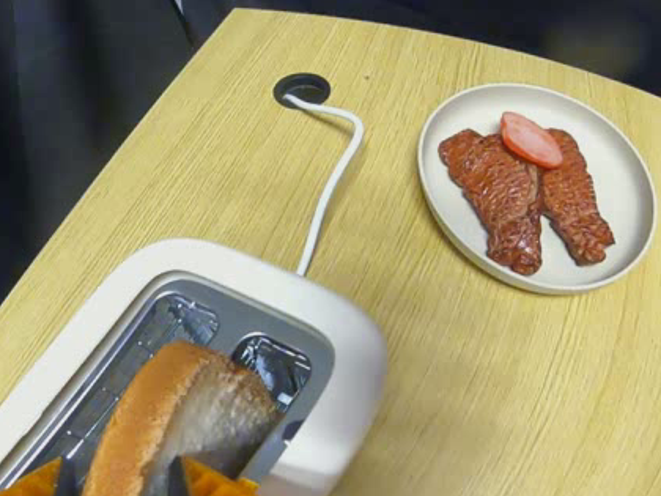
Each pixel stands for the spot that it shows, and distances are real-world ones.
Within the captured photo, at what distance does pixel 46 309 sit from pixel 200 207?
0.554ft

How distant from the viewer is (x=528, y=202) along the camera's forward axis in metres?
0.369

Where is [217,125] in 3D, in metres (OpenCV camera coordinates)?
(-0.105, -0.138, 0.486)

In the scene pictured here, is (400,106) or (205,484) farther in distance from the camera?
(400,106)

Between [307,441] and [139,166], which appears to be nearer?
[307,441]

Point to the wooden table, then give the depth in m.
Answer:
[520,425], 0.309 m

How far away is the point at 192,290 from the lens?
194mm

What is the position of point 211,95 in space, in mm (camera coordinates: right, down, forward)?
(-115, -184, 512)

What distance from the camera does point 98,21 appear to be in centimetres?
73.5

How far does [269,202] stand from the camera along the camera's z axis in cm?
42.6

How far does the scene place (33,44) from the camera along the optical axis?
26.13 inches

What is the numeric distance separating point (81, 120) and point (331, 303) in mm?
775

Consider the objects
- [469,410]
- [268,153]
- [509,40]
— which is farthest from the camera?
[509,40]

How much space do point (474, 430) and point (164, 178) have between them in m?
0.357

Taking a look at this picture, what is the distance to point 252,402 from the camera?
0.158m

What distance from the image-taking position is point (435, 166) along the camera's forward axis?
1.366ft

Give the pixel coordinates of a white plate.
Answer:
(614, 214)

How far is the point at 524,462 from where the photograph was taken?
0.967ft

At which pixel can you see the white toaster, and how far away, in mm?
[323, 402], 164 mm

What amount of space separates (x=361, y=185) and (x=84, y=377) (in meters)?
0.300
